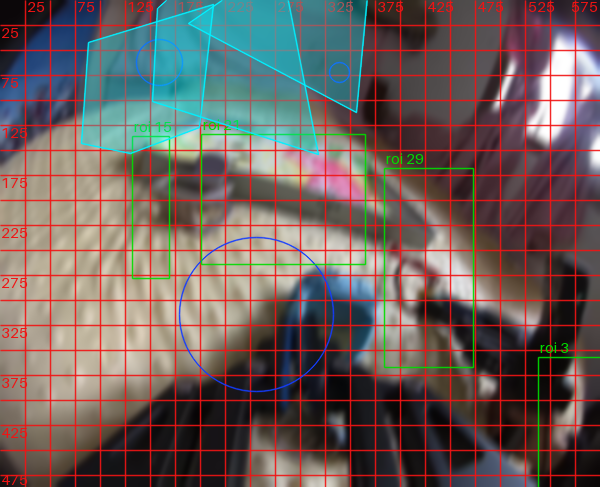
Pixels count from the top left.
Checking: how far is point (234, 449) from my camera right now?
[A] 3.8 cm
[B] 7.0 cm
A

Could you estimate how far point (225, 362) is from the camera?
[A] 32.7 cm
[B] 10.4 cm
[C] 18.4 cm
B

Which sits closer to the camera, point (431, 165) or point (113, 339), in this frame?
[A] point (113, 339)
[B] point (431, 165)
A

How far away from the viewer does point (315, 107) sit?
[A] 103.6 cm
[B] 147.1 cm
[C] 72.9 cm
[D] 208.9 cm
A

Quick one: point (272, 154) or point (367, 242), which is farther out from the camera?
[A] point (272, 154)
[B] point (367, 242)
A

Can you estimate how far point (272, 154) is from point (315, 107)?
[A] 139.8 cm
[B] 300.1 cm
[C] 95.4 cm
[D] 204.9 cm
C

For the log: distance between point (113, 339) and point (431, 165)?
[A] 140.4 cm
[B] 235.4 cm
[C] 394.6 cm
A

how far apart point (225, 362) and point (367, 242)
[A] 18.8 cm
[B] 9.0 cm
A

